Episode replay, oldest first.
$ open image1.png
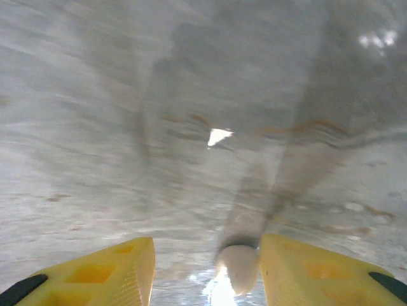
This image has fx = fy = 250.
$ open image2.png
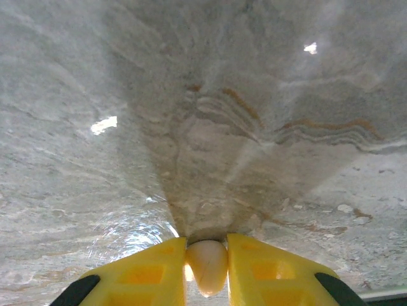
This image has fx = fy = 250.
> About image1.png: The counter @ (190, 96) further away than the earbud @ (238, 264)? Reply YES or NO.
NO
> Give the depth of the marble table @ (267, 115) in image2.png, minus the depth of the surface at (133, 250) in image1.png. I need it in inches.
-0.9 inches
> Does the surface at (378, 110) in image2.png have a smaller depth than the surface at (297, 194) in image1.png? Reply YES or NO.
YES
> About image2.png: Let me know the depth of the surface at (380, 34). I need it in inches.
1.8 inches
